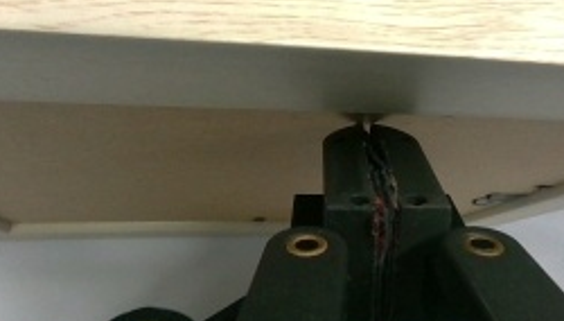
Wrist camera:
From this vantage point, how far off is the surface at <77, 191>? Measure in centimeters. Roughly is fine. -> Estimated at 19 cm.
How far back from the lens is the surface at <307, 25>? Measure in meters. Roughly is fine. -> It's roughly 0.08 m from the lens.
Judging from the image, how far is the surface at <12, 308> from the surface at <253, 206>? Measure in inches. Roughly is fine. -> Roughly 4 in.
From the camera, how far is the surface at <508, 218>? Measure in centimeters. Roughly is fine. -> Close to 26 cm.
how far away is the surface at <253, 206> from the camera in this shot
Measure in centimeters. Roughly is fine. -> I'd say 22 cm.
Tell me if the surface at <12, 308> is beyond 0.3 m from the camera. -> no
